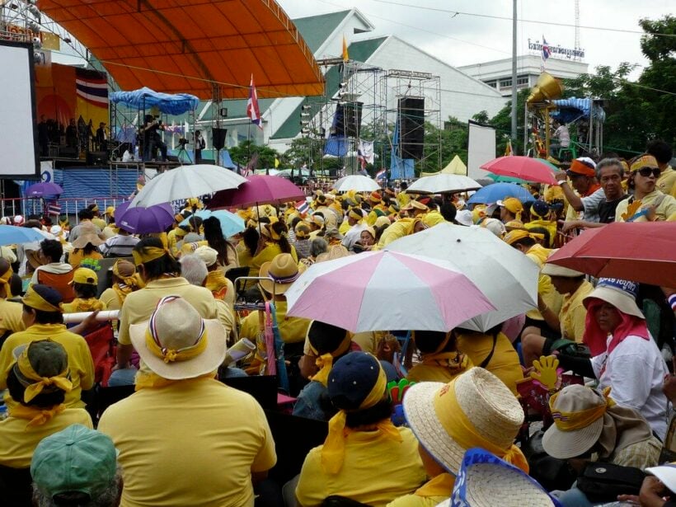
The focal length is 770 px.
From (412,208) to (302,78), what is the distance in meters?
18.0

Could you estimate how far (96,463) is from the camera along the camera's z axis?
2.19 meters

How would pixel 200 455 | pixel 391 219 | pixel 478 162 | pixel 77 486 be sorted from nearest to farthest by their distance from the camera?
pixel 77 486
pixel 200 455
pixel 391 219
pixel 478 162

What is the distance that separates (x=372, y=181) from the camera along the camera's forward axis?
15891 mm

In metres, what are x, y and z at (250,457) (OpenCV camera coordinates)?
(-0.32, 0.75, 2.83)

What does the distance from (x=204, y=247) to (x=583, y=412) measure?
368cm

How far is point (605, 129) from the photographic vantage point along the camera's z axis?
2697 centimetres

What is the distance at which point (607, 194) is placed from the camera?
6.37 meters

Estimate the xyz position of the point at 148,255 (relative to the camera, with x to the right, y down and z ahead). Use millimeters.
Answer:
(-1158, 10, 4691)

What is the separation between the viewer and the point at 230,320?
5086 mm

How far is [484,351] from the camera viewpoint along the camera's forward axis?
13.8ft

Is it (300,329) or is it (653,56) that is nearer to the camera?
(300,329)

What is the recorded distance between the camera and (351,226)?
1170 cm

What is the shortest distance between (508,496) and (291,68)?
2653cm

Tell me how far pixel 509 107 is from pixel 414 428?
4471 cm

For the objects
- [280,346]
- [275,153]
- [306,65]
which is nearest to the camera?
[280,346]

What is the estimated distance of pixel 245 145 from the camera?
43.6 m

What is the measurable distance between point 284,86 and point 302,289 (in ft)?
82.8

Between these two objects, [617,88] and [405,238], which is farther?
[617,88]

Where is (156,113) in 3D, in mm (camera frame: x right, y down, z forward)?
(-6041, -4658, 25484)

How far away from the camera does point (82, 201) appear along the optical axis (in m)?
24.5

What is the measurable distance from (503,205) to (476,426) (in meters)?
7.24

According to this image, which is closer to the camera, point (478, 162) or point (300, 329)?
point (300, 329)
